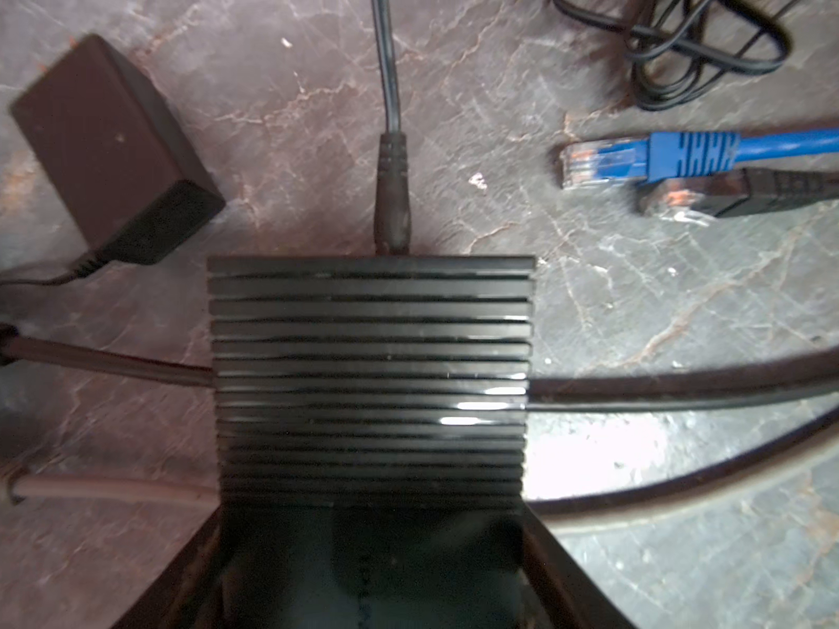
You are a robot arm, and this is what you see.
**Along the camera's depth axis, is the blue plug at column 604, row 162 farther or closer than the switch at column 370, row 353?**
farther

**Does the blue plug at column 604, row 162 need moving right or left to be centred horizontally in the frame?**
left

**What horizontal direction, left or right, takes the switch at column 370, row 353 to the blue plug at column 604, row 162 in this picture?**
right

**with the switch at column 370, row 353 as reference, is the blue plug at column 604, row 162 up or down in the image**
up

